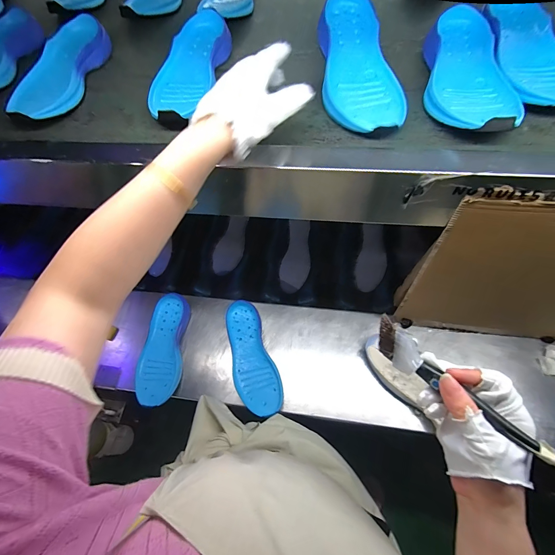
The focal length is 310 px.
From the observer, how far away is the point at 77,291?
10.18 inches

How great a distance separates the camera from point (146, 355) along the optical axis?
2.234ft

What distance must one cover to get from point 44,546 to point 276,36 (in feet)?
2.308

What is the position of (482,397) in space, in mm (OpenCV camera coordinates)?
(184, 108, 285)

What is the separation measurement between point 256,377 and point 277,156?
43.9 cm

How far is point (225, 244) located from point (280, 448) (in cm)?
55.2

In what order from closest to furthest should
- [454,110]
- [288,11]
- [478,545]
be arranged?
[478,545] → [454,110] → [288,11]

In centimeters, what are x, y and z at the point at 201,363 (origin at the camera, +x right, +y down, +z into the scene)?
(-17.2, 19.3, 68.8)

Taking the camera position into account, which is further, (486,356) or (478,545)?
(486,356)

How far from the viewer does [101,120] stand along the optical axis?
457mm

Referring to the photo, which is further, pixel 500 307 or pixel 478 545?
pixel 500 307

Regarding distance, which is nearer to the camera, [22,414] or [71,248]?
[22,414]

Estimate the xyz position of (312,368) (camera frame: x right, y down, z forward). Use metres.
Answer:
(0.075, 0.201, 0.685)

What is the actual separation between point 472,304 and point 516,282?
0.086 m

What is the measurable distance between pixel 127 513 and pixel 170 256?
69.2 centimetres

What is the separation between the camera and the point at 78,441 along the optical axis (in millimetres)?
221

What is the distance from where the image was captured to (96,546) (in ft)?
0.591

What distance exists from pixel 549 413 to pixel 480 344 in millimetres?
164

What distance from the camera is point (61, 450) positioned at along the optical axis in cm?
19.9

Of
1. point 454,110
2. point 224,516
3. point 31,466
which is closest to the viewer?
point 31,466

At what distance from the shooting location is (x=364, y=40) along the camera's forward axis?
1.469ft

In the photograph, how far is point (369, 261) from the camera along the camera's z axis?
0.809 meters

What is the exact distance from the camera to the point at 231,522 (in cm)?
21.9
